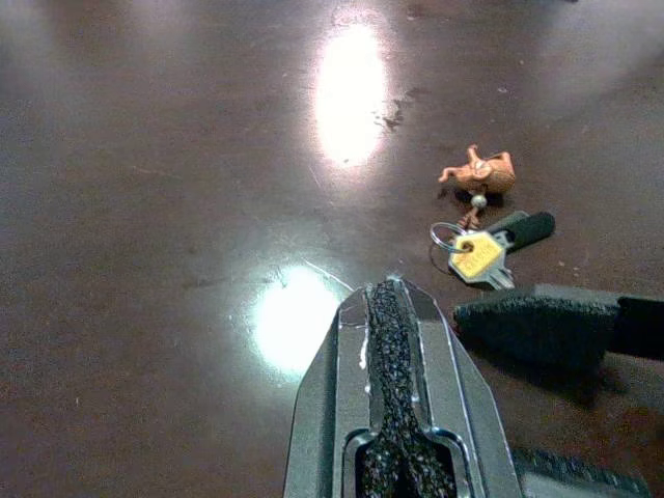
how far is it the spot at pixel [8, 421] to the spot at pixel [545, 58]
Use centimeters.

34.8 centimeters

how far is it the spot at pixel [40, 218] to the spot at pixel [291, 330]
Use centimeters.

12.4 centimeters

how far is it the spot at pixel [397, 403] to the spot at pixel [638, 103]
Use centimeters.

28.3 centimeters

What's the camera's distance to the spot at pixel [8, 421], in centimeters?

13.4 centimeters

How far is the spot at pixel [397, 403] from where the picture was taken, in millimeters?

70 millimeters

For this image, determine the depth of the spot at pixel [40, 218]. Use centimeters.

18.5 centimeters

